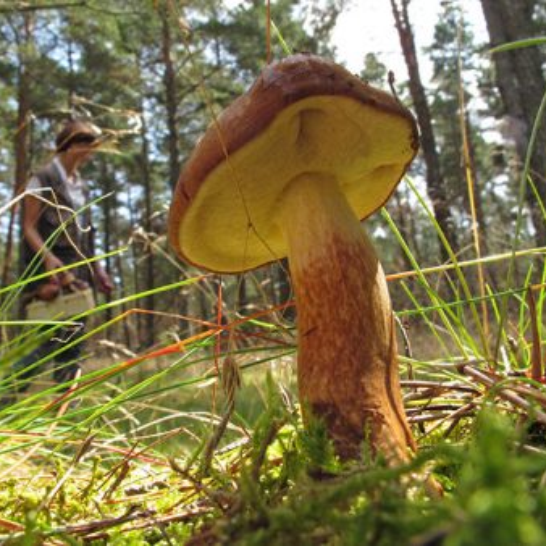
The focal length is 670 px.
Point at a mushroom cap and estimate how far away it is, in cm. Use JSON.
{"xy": [283, 152], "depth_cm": 19.8}
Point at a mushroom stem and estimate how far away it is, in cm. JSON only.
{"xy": [341, 322], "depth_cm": 18.1}
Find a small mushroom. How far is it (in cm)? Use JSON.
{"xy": [315, 223], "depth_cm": 19.6}
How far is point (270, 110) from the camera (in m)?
0.169
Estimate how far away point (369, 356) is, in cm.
17.6
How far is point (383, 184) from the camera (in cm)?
23.6
